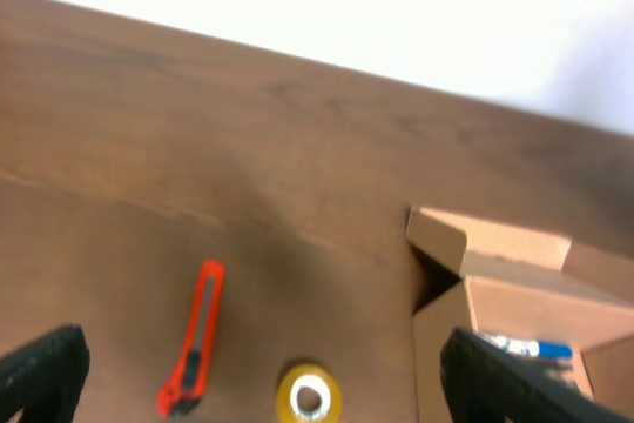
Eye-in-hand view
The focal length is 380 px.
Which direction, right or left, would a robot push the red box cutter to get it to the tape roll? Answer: right
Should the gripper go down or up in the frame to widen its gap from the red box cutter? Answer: up
